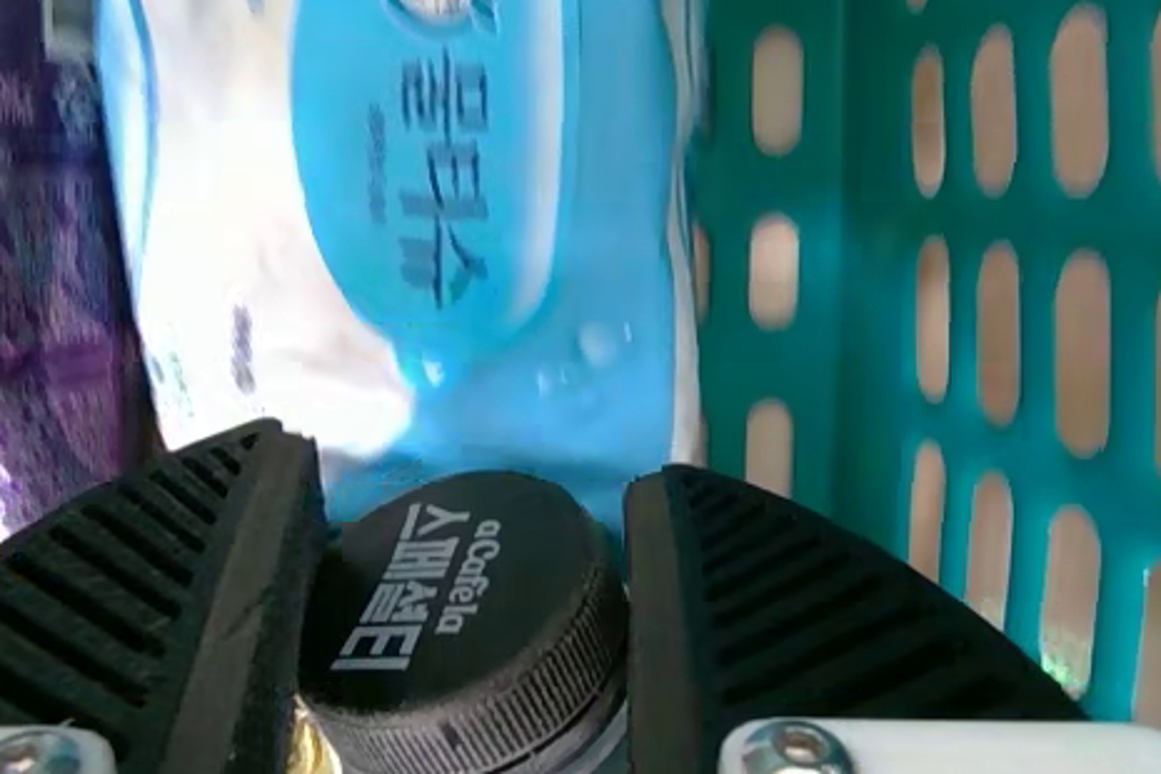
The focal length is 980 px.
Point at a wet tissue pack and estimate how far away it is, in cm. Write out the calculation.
Position in the image: (400, 28)
Edges: (110, 152), (680, 166)
Apparent size = sqrt((680 - 110)^2 + (166 - 152)^2) = 570 px
True size ≈ 9.1 cm
Depth = focal length * true size / apparent size = 980 * 9.1 / 570 = 15.6 cm
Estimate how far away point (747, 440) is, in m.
0.21
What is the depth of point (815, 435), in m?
0.21
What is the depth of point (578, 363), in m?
0.16
